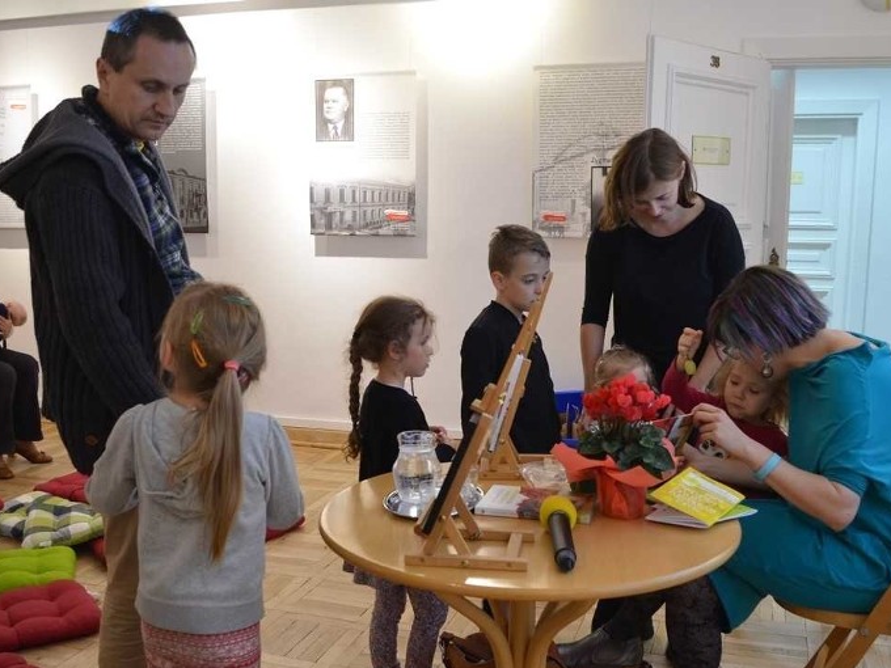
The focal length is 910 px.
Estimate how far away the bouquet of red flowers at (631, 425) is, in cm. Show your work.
Opposite edges: (625, 375), (625, 469)
Physical size across the line of sight ≈ 17.1 cm
Size in the image = 469 - 375 = 94 px
Depth = focal length * physical size / size in the image = 910 * 17.1 / 94 = 165.5 cm
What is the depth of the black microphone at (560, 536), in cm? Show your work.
Opposite edges: (560, 494), (559, 572)
Physical size across the line of sight ≈ 13.2 cm
Size in the image = sqrt((560 - 559)^2 + (572 - 494)^2) = 78 px
Depth = focal length * physical size / size in the image = 910 * 13.2 / 78 = 154.0 cm
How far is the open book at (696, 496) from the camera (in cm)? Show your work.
Opposite edges: (649, 494), (744, 499)
Physical size across the line of sight ≈ 17.5 cm
Size in the image = sqrt((744 - 649)^2 + (499 - 494)^2) = 95 px
Depth = focal length * physical size / size in the image = 910 * 17.5 / 95 = 167.6 cm
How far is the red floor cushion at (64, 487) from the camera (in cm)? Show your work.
Opposite edges: (34, 487), (86, 502)
Physical size across the line of sight ≈ 23.1 cm
Size in the image = sqrt((86 - 34)^2 + (502 - 487)^2) = 54 px
Depth = focal length * physical size / size in the image = 910 * 23.1 / 54 = 389.3 cm
